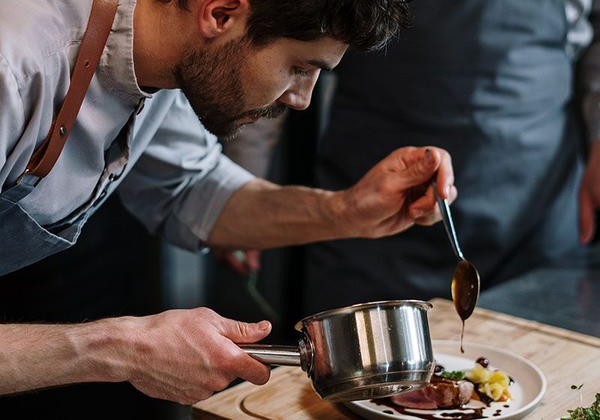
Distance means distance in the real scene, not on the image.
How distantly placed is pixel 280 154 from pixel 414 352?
80.8 inches

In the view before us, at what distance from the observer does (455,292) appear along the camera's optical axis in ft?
5.17

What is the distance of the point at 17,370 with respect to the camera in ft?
3.69

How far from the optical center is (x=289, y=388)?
1409 mm

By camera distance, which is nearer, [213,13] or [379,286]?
[213,13]

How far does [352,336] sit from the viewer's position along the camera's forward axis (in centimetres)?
116

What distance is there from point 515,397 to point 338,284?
1048mm

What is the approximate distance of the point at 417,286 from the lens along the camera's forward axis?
233 centimetres

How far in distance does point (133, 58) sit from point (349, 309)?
19.9 inches

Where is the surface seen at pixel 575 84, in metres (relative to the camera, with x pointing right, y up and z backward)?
(0.84, 0.38, -2.61)

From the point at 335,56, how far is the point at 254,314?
2.60 m

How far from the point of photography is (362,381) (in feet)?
3.81

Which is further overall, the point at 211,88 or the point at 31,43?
the point at 211,88

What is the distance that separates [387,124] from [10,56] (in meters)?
1.36

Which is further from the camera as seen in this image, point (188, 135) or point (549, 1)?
point (549, 1)

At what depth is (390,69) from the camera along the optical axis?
2291 mm

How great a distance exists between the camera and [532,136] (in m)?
2.36

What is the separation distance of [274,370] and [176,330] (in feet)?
1.23

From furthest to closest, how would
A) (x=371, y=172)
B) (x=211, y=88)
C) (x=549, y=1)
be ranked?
(x=549, y=1) > (x=371, y=172) > (x=211, y=88)

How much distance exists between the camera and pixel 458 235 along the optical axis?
7.63ft

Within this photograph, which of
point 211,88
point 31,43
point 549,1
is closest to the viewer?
point 31,43

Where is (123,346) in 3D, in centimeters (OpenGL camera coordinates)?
(-24, -18, -115)

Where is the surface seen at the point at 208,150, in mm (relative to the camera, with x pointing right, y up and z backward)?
(-196, 128, -1838)
